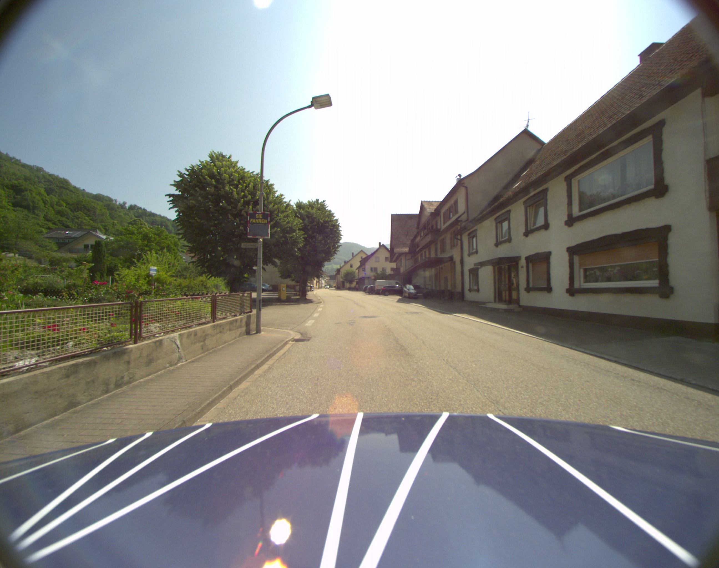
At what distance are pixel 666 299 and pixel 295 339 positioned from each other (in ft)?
32.3

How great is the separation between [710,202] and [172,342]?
1135 centimetres

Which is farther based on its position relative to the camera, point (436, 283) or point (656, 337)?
point (436, 283)

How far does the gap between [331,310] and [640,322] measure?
44.6 feet

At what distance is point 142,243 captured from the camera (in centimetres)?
4557

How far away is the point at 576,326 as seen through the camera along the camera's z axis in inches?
343

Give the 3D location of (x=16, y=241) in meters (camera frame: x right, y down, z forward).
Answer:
(-79.87, -10.38, 58.53)

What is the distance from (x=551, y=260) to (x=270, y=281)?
4355 cm

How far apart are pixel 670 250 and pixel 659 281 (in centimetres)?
79

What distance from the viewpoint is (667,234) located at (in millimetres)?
6202

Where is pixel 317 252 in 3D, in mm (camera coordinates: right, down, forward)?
(-3857, -3076, 22631)

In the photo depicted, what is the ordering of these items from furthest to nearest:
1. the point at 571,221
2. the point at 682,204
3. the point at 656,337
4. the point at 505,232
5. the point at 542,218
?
the point at 505,232 → the point at 542,218 → the point at 571,221 → the point at 656,337 → the point at 682,204

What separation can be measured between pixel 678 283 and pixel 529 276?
5716 millimetres

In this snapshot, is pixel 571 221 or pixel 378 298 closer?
pixel 571 221

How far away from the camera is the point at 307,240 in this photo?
2210 centimetres

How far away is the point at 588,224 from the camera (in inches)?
334

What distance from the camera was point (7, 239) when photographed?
2271 inches

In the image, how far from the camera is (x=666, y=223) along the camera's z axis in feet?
20.4

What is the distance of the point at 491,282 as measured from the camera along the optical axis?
1543cm

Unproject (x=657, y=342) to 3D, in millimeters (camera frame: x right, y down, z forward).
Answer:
(7276, 1369, 6207)

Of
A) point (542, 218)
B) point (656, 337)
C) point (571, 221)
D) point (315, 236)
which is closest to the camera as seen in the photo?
point (656, 337)

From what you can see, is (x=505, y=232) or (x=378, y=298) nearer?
(x=505, y=232)

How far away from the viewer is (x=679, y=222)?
236 inches
